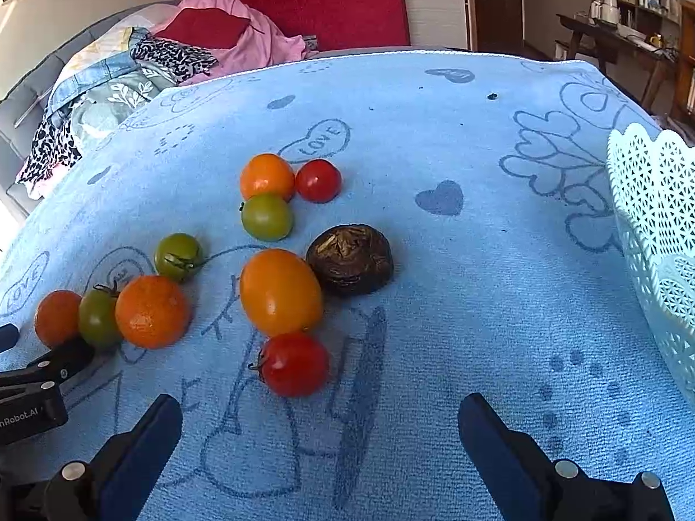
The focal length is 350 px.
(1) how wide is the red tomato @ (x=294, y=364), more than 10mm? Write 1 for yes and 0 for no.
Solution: 1
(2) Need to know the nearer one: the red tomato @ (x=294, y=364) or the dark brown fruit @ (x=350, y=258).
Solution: the red tomato
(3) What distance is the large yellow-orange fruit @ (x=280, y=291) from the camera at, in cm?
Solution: 14.0cm
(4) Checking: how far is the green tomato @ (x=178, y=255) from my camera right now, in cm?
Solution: 18.2cm
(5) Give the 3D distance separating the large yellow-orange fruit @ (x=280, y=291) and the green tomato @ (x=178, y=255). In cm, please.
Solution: 7.9cm
